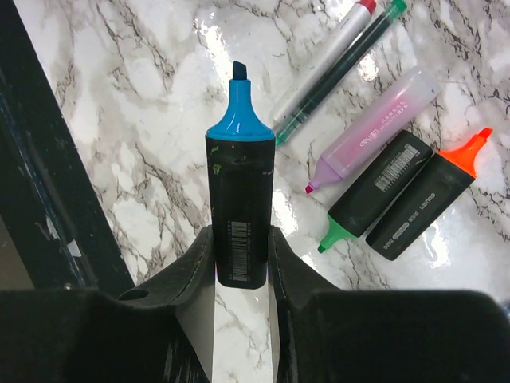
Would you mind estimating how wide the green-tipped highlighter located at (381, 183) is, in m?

roughly 0.025 meters

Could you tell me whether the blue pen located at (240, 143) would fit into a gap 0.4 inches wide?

No

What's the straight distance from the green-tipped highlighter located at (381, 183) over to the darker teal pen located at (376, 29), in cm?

Roughly 9.4 centimeters.

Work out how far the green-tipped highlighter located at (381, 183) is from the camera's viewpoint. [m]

Estimated at 0.200 meters.

